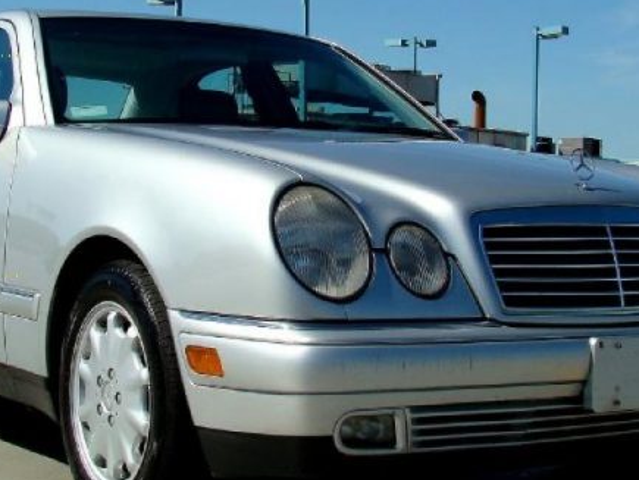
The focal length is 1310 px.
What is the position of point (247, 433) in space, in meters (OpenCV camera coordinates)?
(-0.18, 0.48, 3.23)

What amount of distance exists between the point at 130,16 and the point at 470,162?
1.66 metres

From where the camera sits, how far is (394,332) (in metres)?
3.17

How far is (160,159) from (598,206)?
1226 mm

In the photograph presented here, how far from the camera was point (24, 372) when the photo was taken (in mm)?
4170

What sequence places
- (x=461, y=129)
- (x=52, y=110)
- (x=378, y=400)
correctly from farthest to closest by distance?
(x=461, y=129)
(x=52, y=110)
(x=378, y=400)

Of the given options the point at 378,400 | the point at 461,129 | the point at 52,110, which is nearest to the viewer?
the point at 378,400

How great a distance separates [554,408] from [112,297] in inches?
49.1

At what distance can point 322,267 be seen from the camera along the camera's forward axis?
10.6 feet

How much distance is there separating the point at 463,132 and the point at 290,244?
219cm

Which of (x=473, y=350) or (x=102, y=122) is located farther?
(x=102, y=122)

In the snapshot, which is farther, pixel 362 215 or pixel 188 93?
pixel 188 93

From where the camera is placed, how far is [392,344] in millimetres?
3147

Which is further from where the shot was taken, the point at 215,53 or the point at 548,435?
the point at 215,53

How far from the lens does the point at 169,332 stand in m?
3.43

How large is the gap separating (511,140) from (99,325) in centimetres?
366

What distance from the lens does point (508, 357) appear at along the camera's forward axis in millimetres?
3234

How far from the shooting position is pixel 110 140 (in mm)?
3919

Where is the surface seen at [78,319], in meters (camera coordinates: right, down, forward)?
(-0.70, 0.23, 3.82)

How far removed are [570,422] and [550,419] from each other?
3.0 inches

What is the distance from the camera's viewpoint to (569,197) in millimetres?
3621

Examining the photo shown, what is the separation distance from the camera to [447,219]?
11.1ft

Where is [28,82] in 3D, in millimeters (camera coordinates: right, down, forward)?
(-1005, -543, 4487)
